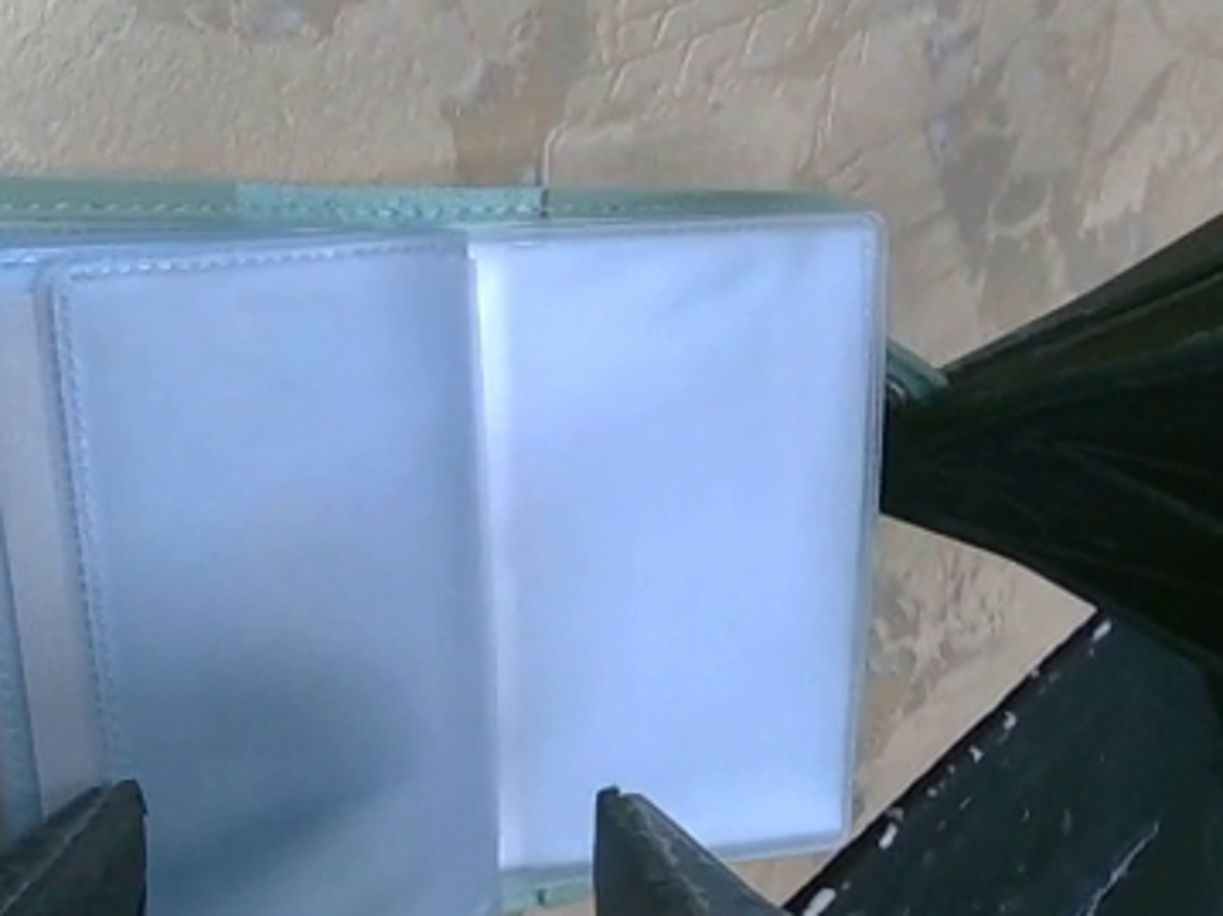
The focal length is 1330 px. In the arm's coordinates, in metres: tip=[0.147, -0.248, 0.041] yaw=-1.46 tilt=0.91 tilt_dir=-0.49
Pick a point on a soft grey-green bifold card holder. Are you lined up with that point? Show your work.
Soft grey-green bifold card holder: pixel (383, 522)
Spot straight below the gripper: (289, 787)
Offset right in the picture ≈ 0.012 m
Offset up in the picture ≈ 0.032 m
Picture right, in the arm's axes = (cos(yaw), sin(yaw)) = (cos(-1.46), sin(-1.46)) = (0.111, -0.994)
Picture up, in the arm's axes = (-sin(yaw), cos(yaw)) = (0.994, 0.111)
Move = offset right · picture right + offset up · picture up = 0.012 · (0.111, -0.994) + 0.032 · (0.994, 0.111) = (0.033, -0.008) m
Target = tip + move = (0.147, -0.248) + (0.033, -0.008) = (0.180, -0.256) m
Distance to move = √(0.033² + (-0.008)²) = 0.034 m
Lined up (within 0.02 m)? 0.034 ≥ 0.02, so no
